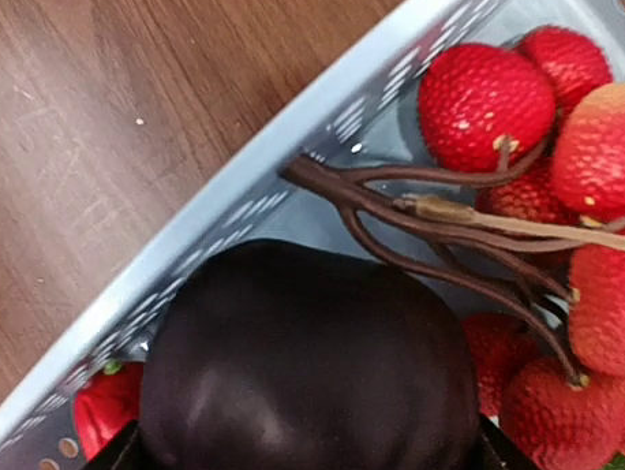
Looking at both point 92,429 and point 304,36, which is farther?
point 304,36

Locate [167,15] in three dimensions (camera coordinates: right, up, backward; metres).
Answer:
(-0.054, 0.080, -0.152)

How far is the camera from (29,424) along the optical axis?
0.359 feet

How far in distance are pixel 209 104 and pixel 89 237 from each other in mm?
71

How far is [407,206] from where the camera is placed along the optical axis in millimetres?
100

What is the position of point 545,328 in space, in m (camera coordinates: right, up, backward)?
(0.060, -0.025, -0.109)

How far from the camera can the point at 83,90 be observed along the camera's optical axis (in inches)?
6.25

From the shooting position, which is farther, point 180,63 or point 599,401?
point 180,63

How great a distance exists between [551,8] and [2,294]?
258mm

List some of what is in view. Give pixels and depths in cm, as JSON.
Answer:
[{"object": "dark purple eggplant", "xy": [310, 399], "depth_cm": 6.8}]

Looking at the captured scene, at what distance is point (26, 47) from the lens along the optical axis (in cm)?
15.7

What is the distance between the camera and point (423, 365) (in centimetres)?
7.3

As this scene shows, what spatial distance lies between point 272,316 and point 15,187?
15.5 cm

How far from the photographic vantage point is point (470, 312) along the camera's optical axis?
0.156 meters

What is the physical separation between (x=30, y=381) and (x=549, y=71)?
0.514 feet

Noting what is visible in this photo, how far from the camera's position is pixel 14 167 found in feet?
0.544

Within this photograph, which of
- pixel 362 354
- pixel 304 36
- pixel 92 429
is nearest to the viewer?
pixel 362 354

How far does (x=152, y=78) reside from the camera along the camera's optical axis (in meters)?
0.156
